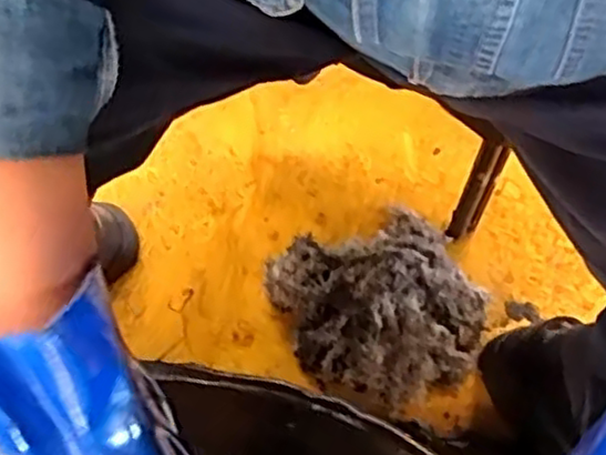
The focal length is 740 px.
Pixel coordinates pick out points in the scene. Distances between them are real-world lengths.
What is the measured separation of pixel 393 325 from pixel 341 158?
8.50 inches

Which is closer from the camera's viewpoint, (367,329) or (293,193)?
(367,329)

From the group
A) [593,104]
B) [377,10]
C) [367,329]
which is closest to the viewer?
[377,10]

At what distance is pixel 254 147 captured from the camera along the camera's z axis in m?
0.812

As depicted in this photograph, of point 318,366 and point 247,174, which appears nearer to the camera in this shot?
point 318,366

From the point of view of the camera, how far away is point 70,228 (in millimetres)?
303

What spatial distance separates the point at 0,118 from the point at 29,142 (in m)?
0.015

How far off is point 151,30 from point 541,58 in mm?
194

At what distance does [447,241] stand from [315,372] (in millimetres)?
202

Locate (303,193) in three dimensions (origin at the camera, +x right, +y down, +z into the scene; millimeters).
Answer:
(0, -37, 808)

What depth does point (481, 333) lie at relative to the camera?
763 millimetres

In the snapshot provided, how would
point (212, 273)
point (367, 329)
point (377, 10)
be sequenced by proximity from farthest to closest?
1. point (212, 273)
2. point (367, 329)
3. point (377, 10)

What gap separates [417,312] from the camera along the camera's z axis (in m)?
0.693

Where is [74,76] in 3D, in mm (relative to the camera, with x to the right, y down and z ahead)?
(-95, -63, 308)

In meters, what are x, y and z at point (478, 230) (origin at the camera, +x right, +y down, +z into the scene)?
(0.190, 0.003, 0.804)

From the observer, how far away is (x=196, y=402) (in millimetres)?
442

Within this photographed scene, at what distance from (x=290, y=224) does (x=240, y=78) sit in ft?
1.205

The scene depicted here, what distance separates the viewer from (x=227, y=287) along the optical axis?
0.772 meters

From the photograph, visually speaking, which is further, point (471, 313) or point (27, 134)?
point (471, 313)

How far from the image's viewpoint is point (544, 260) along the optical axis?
80.1 centimetres

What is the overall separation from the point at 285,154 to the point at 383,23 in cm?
53.4

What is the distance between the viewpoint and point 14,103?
11.04 inches

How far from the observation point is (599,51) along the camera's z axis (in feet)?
0.971
